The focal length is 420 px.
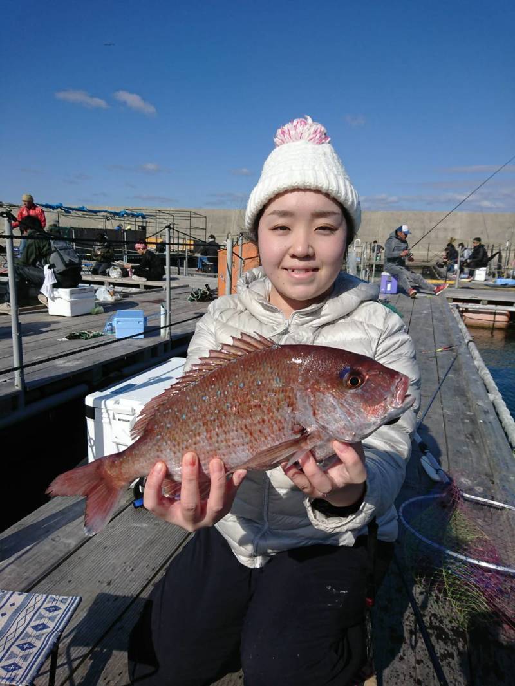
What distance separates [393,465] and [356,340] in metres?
0.60

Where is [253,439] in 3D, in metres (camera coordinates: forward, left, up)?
(1.56, 0.02, -0.36)

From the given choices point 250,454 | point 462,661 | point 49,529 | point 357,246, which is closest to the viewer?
point 250,454

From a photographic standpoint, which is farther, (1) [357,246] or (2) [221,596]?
(1) [357,246]

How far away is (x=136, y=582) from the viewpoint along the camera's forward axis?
7.63 feet

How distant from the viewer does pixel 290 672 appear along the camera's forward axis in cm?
157

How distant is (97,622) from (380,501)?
152cm

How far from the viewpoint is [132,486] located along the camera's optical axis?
3.25 m

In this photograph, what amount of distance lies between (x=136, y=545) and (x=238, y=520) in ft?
3.41

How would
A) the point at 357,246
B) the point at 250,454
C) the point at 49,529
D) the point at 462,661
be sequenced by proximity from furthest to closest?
the point at 357,246
the point at 49,529
the point at 462,661
the point at 250,454

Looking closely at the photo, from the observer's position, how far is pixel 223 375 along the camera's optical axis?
1692mm

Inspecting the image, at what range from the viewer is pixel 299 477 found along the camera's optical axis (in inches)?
60.6

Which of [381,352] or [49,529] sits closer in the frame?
[381,352]

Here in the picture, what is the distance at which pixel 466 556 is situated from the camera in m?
2.45

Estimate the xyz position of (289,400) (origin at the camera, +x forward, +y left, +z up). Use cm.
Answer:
(157, -12, -21)

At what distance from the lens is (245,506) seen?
1.95 m

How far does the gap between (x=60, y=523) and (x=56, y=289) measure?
6.95 meters

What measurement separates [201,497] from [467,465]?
9.48 feet

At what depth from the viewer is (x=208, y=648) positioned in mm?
1765

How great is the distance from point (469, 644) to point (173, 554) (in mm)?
1620

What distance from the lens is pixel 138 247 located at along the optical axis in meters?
17.6

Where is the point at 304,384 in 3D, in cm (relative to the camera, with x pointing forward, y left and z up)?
(158, -18, -16)
